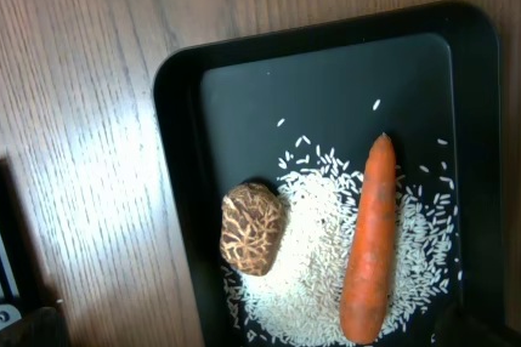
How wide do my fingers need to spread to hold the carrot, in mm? 24 mm.
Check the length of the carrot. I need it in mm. 134 mm.
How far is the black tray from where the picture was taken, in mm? 237 mm.
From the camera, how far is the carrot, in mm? 249 mm.
